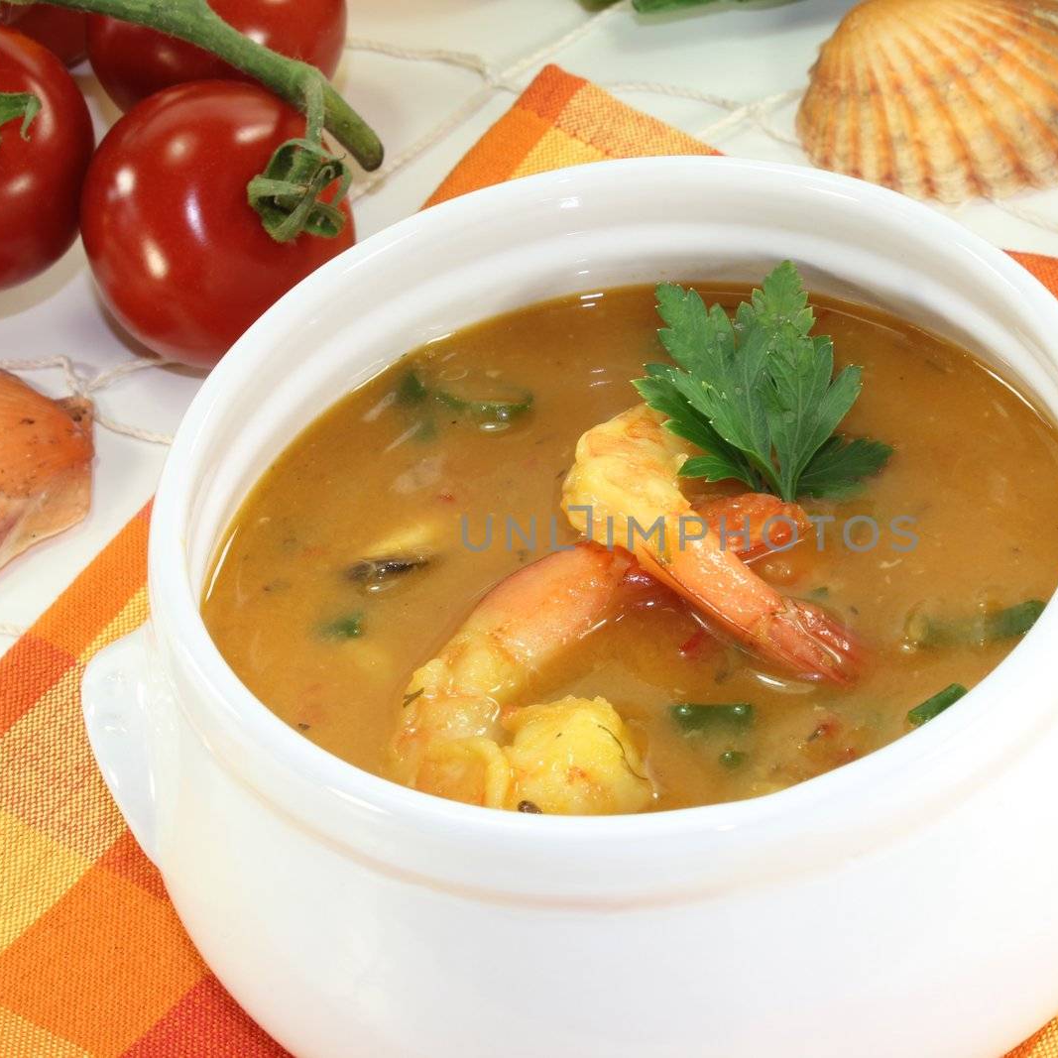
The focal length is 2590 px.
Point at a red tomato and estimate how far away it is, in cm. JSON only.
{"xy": [191, 217], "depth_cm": 42.9}
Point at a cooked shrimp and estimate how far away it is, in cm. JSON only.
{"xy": [517, 652], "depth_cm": 33.2}
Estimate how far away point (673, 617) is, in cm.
34.2
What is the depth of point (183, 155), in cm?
43.1
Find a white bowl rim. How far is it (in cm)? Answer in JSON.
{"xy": [672, 824], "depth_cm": 28.5}
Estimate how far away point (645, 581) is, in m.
0.344
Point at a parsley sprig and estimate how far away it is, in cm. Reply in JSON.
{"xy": [760, 392], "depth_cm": 35.2}
